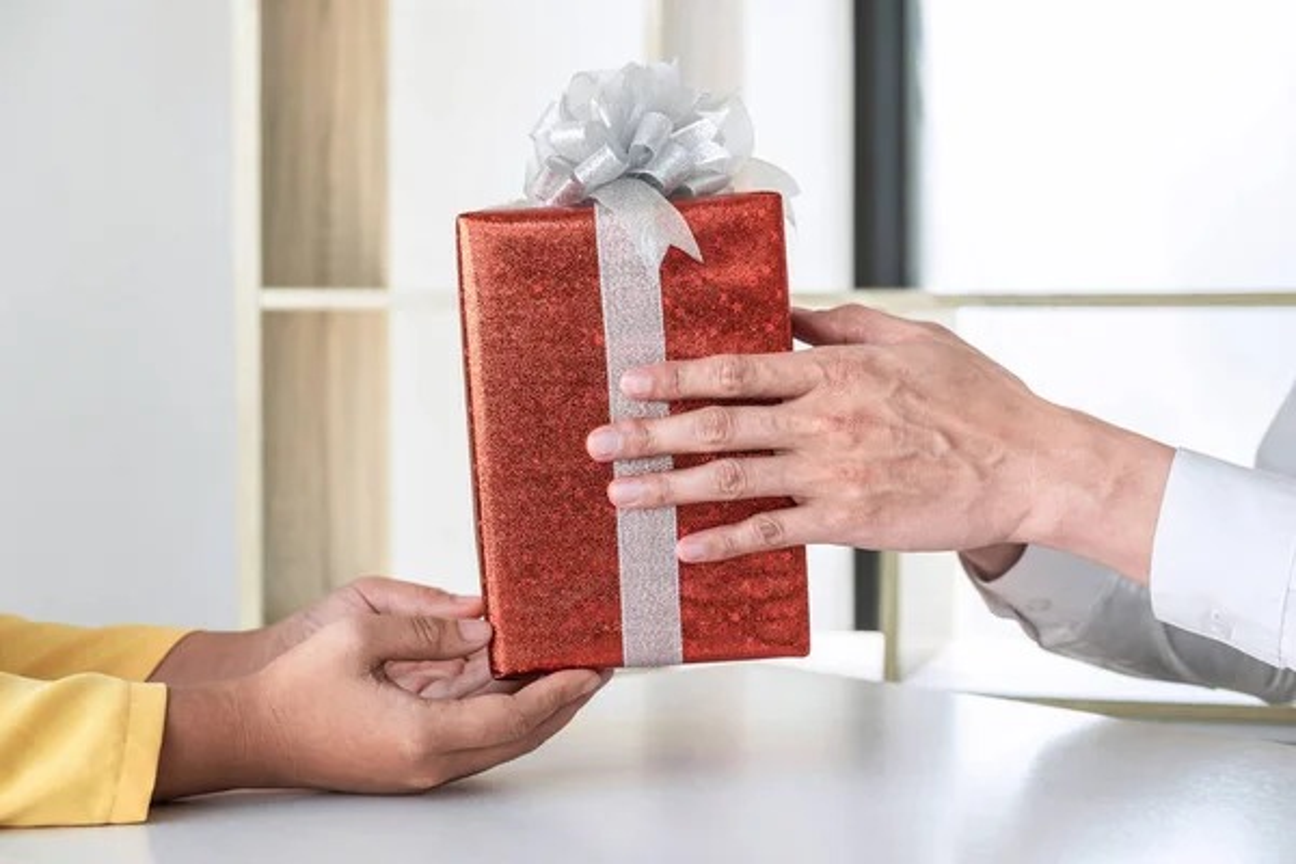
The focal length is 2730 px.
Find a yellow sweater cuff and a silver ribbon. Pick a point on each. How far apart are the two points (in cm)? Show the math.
Yellow sweater cuff: pixel (139, 754), depth ≈ 110.4 cm
Silver ribbon: pixel (633, 236), depth ≈ 118.6 cm
Difference across the image ≈ 29.4 cm
Depth difference = 118.6 − 110.4 = 8.2 cm
Total distance = √(difference across the image² + depth difference²) = √(29.4² + 8.2²) = 30.5 cm
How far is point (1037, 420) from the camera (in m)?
1.252
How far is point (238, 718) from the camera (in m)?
1.126
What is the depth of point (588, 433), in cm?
119.3
